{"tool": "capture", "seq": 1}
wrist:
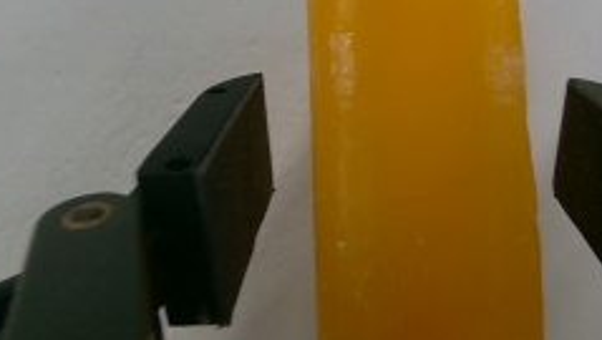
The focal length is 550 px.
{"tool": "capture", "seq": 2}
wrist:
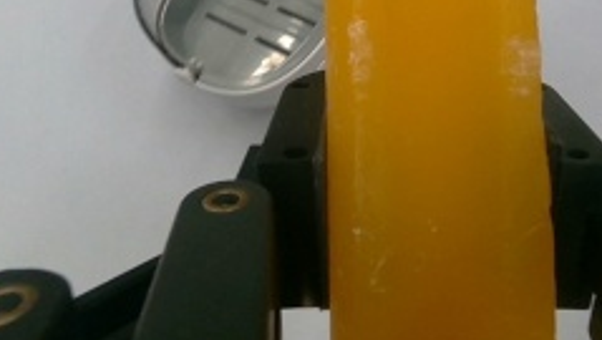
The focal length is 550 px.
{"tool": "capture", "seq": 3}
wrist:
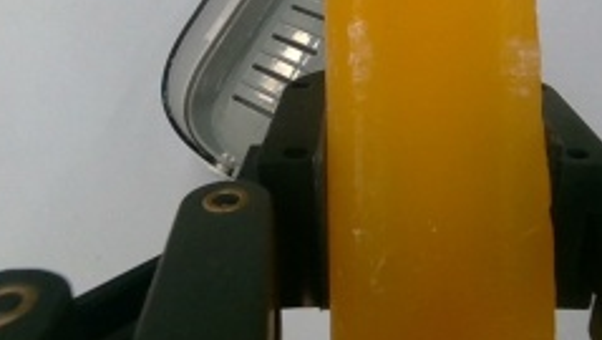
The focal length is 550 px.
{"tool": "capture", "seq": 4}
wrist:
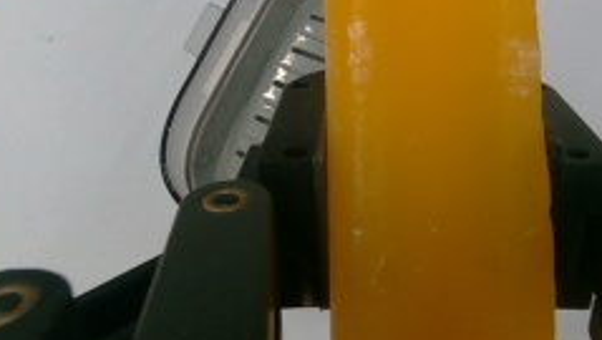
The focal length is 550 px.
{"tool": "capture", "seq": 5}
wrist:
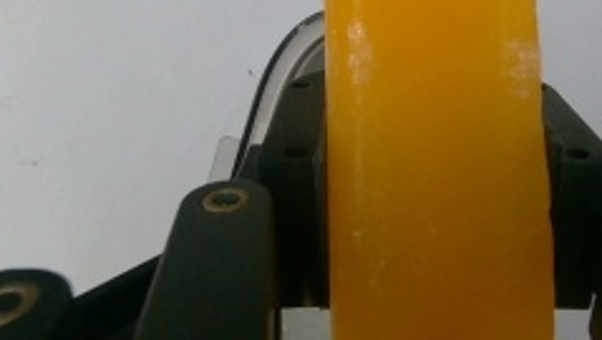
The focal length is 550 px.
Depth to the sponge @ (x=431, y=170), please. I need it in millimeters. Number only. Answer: 78
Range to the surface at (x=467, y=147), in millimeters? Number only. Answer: 77
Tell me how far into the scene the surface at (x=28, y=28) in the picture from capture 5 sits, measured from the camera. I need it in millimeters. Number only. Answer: 258
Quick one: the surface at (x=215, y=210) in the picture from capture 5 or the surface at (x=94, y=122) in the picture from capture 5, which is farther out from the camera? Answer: surface at (x=94, y=122) in the picture from capture 5
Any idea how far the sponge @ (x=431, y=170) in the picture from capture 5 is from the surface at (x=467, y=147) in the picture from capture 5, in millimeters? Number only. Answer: 6
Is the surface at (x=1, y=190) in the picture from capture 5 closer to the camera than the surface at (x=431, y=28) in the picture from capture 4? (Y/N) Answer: N
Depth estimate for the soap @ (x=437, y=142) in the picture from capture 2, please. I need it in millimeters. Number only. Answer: 78
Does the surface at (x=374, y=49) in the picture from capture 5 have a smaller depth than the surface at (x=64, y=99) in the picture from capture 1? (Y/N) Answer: Y
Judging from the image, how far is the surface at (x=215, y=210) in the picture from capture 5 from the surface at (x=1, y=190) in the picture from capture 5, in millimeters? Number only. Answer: 213
